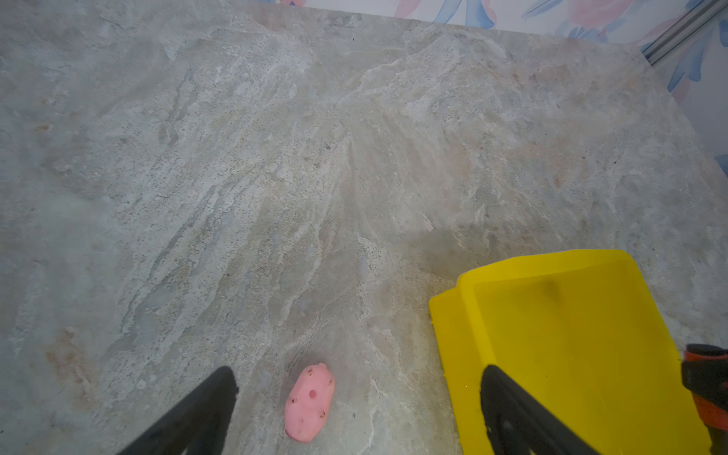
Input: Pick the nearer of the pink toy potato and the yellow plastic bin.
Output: the pink toy potato
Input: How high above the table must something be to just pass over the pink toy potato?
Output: 1.2 inches
